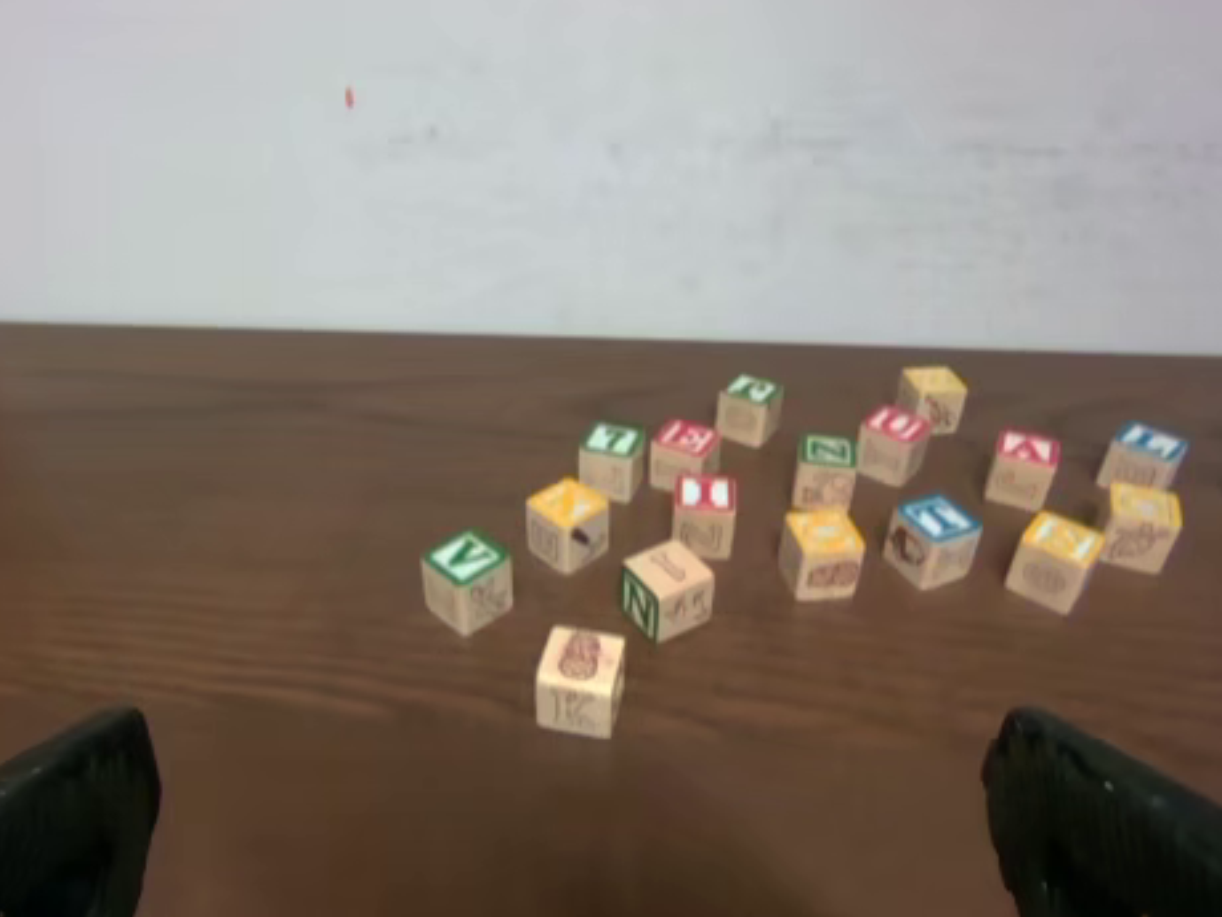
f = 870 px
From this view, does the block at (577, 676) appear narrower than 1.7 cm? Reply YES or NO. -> NO
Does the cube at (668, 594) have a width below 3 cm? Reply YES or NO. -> NO
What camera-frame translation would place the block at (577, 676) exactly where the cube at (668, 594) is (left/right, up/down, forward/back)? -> right: 3.9 cm, then up: 2.6 cm, then forward: 3.7 cm
